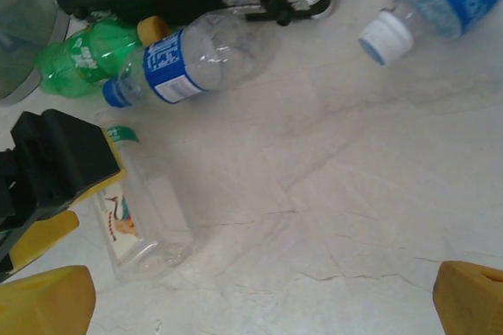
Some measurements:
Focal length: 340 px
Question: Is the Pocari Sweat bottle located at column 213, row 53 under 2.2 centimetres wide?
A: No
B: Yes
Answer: A

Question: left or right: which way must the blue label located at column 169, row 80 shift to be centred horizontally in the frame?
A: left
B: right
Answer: B

